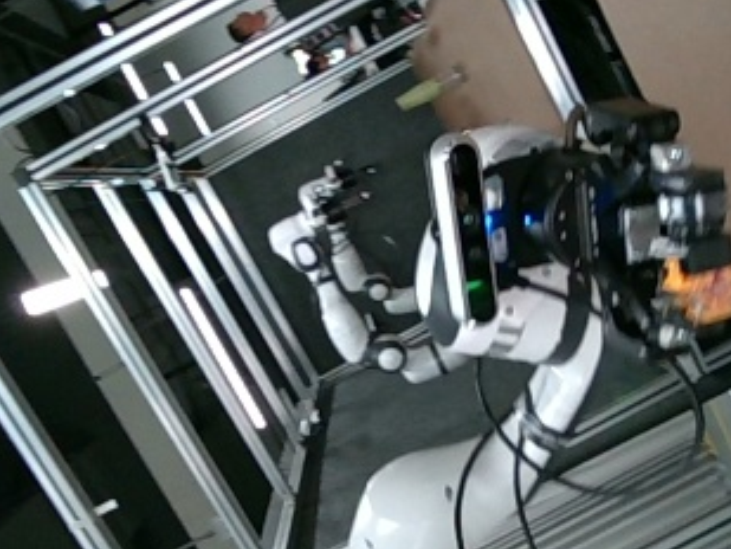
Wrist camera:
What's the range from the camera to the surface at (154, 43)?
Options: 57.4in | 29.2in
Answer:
57.4in
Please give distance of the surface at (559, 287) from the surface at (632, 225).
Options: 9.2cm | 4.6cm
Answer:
9.2cm
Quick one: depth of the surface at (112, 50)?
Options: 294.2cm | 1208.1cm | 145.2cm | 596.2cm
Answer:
145.2cm
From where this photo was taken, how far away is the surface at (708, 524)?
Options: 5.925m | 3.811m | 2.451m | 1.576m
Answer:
1.576m
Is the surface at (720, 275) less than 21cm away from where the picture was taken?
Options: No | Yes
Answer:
No
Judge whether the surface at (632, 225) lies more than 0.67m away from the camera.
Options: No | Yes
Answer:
No
